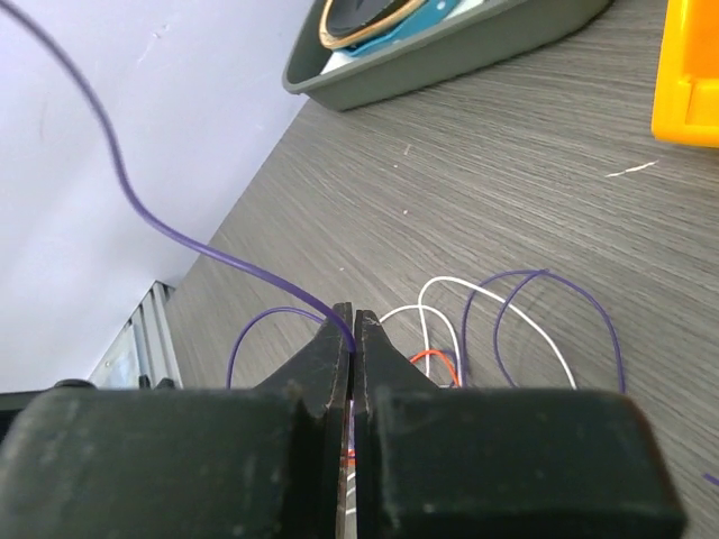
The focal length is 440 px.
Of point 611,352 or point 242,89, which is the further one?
point 242,89

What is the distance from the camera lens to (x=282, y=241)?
46.0cm

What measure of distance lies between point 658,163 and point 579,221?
0.159ft

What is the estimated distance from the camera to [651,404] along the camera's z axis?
19.1 cm

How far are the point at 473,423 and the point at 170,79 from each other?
62.1 centimetres

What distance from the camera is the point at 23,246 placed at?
21.71 inches

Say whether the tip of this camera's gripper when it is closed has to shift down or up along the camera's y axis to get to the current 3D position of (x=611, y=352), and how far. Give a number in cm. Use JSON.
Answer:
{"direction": "down", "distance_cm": 2.2}

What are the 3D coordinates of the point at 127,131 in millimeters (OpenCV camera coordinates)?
(-294, -172, 548)

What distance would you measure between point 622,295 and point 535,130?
0.134 metres

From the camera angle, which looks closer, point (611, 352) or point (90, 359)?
point (611, 352)

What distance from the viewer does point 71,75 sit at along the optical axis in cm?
49.6

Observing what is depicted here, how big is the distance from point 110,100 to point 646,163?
1.839 ft

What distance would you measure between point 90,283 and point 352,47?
0.479m

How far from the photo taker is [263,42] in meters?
0.575

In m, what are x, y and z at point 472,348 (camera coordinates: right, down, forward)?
(0.066, 0.047, 0.261)

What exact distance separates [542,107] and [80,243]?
578mm

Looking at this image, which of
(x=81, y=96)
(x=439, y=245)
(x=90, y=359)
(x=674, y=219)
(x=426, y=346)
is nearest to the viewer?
(x=674, y=219)

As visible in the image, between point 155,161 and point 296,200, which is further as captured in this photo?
point 155,161

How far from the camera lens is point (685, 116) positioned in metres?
0.196

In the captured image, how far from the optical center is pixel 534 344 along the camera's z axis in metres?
0.237

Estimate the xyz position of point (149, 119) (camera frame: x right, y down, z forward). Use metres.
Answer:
(-0.268, -0.190, 0.555)

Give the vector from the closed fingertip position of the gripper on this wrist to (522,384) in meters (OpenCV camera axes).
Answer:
(0.088, 0.043, 0.083)

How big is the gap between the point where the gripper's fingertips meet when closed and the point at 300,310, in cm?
24.3

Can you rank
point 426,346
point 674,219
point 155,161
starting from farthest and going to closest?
point 155,161
point 426,346
point 674,219

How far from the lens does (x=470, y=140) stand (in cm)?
33.6

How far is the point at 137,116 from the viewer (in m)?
0.546

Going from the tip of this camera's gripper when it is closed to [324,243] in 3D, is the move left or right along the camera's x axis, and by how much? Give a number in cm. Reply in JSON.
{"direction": "left", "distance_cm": 3.2}
